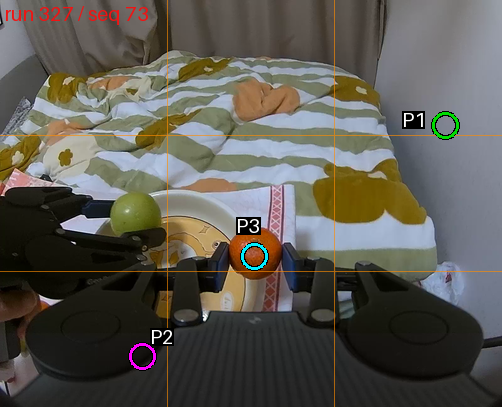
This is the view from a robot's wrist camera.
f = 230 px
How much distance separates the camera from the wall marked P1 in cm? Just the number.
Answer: 49.2
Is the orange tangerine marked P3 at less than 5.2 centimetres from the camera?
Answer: no
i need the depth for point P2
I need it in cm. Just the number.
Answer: 3.8
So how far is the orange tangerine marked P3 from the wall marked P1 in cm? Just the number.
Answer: 70.8
